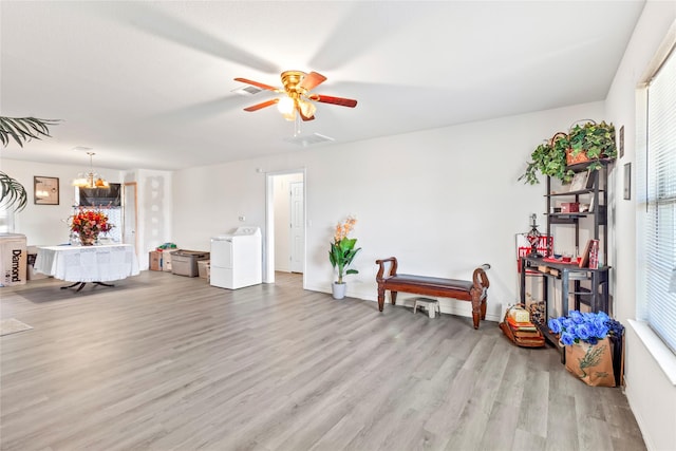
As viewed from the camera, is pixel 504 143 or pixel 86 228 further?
pixel 86 228

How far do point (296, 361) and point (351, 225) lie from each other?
8.73ft

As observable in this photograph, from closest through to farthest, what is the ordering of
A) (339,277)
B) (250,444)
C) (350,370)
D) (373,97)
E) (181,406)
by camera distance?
(250,444)
(181,406)
(350,370)
(373,97)
(339,277)

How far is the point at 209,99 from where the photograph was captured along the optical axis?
332cm

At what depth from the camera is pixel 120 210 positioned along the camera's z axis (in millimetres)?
8078

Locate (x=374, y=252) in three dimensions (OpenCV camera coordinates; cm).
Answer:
(55, 42, 499)

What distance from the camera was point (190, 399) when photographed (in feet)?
7.39

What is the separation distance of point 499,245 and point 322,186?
112 inches

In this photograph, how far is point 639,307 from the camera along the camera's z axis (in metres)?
2.09

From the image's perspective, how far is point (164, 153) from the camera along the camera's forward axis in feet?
19.7

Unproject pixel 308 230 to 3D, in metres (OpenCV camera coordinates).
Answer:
(-0.51, 0.09, 5.71)

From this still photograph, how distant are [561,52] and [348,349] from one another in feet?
9.82

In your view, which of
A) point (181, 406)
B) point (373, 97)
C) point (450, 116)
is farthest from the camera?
point (450, 116)

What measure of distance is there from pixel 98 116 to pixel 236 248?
2759mm

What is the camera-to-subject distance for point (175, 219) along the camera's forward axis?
8.16m

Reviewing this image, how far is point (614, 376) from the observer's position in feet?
7.89

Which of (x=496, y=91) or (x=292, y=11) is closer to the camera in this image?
(x=292, y=11)

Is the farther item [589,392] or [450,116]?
[450,116]

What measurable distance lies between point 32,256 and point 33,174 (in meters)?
1.71

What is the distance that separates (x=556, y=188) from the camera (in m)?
3.67

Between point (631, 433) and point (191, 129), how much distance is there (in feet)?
16.8

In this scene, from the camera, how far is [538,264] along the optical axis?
10.8 ft

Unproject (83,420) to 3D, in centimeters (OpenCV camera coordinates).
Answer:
(-156, 120, 201)
